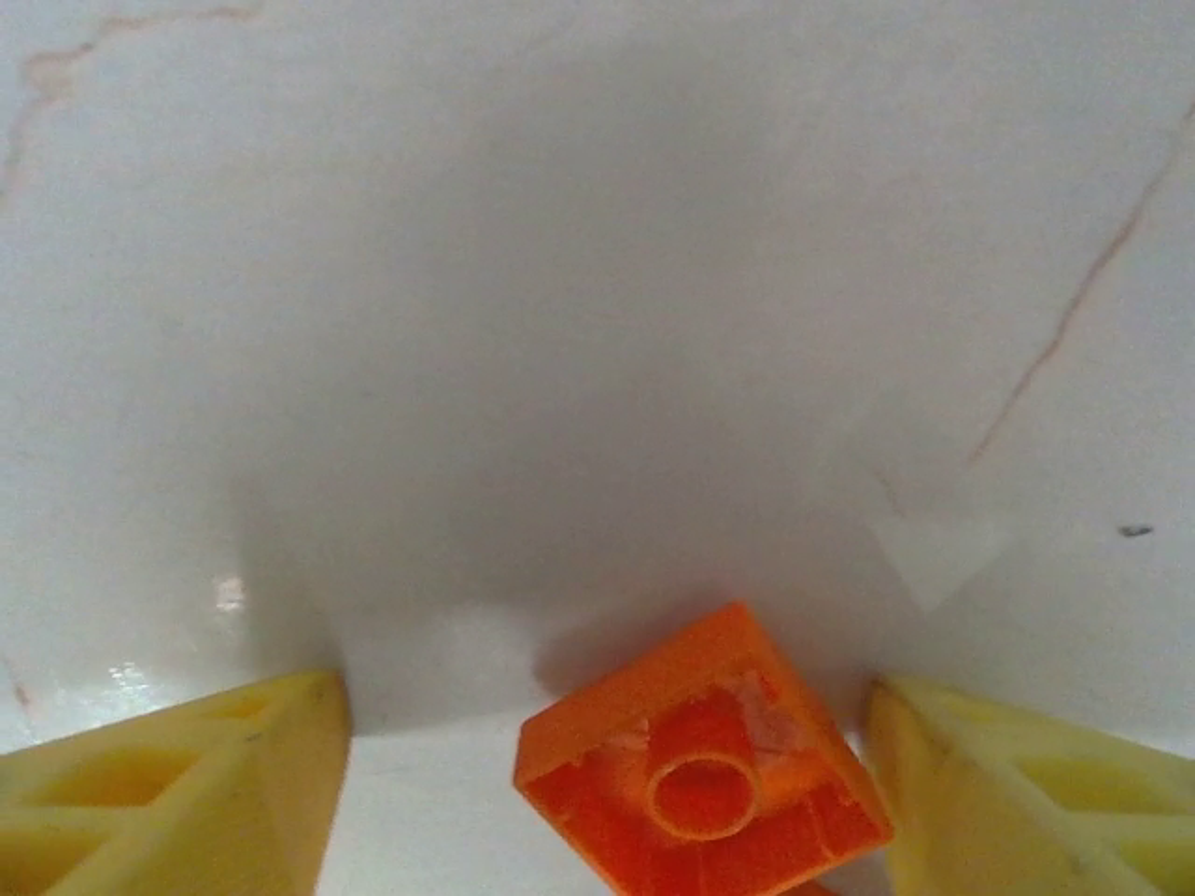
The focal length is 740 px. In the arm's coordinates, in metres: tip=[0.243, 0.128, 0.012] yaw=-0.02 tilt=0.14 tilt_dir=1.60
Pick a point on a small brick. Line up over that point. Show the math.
Small brick: at (701, 794)
Going straight down, the gripper lands at: (604, 710)
Offset right in the image ≈ 0.012 m
Offset up in the image ≈ -0.003 m
Image right, in the arm's axes = (cos(yaw), sin(yaw)) = (cos(-0.02), sin(-0.02)) = (1.000, -0.020)
Image up, in the arm's axes = (-sin(yaw), cos(yaw)) = (0.020, 1.000)
Move = offset right · image right + offset up · image up = 0.012 · (1.000, -0.020) + (-0.003) · (0.020, 1.000) = (0.012, -0.003) m
New position = tip + move = (0.243, 0.128) + (0.012, -0.003) = (0.255, 0.125) m
Length of the move = √(0.012² + (-0.003)²) = 0.012 m
Lined up before the move (within 0.02 m)? 0.012 < 0.02, so yes
